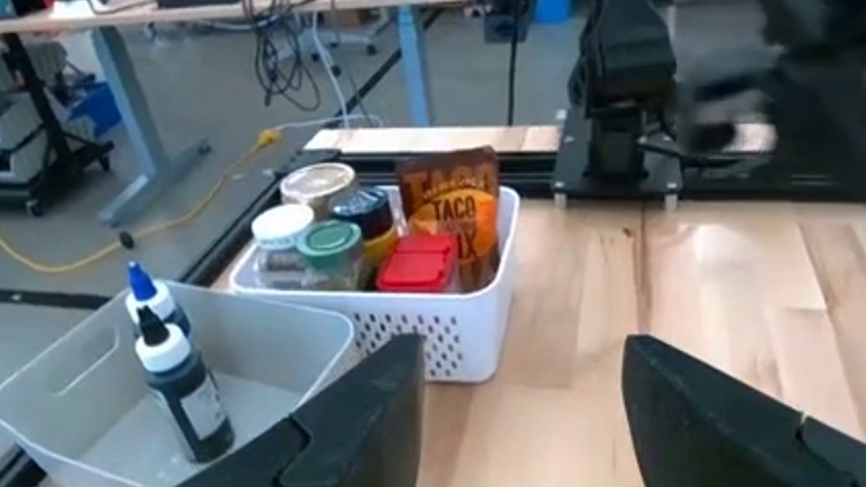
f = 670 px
the red box at (417, 271) distance from viewpoint = 17.8 in
the red box at (417, 271) side-to-side offset = 1.8 in left
fingertip distance (the blue-capped bottle at (147, 296)) = 15.1 in
